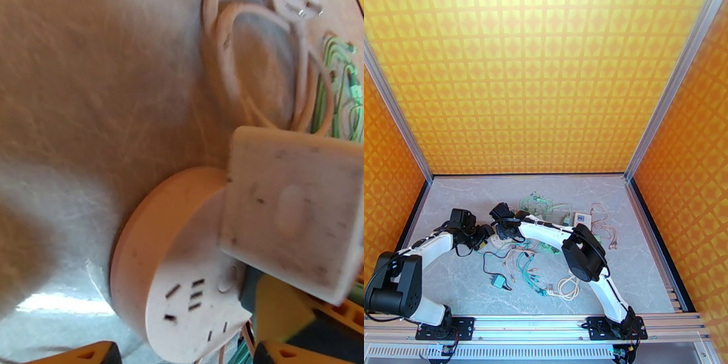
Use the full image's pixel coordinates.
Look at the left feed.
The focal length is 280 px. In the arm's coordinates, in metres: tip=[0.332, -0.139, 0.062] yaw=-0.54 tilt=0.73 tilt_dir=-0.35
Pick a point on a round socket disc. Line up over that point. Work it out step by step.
Round socket disc: at (180, 276)
Spot straight below the gripper: (151, 318)
Offset right in the picture ≈ 0.014 m
Offset up in the picture ≈ 0.014 m
Picture right, in the arm's axes = (cos(yaw), sin(yaw)) = (cos(-0.54), sin(-0.54)) = (0.858, -0.514)
Picture up, in the arm's axes = (-sin(yaw), cos(yaw)) = (0.514, 0.858)
Move = offset right · picture right + offset up · picture up = 0.014 · (0.858, -0.514) + 0.014 · (0.514, 0.858) = (0.019, 0.005) m
Target = tip + move = (0.332, -0.139) + (0.019, 0.005) = (0.351, -0.134) m
Length of the move = √(0.019² + 0.005²) = 0.01965 m
Lined up already (within 0.02 m)? 0.01965 < 0.02, so yes
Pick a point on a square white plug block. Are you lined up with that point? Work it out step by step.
Square white plug block: at (293, 210)
Spot straight below the gripper: (151, 318)
Offset right in the picture ≈ 0.037 m
Offset up in the picture ≈ 0.045 m
Picture right, in the arm's axes = (cos(yaw), sin(yaw)) = (cos(-0.54), sin(-0.54)) = (0.858, -0.514)
Picture up, in the arm's axes = (-sin(yaw), cos(yaw)) = (0.514, 0.858)
Move = offset right · picture right + offset up · picture up = 0.037 · (0.858, -0.514) + 0.045 · (0.514, 0.858) = (0.055, 0.020) m
Target = tip + move = (0.332, -0.139) + (0.055, 0.020) = (0.387, -0.119) m
Length of the move = √(0.055² + 0.020²) = 0.059 m
Lined up (within 0.02 m)? 0.059 ≥ 0.02, so no
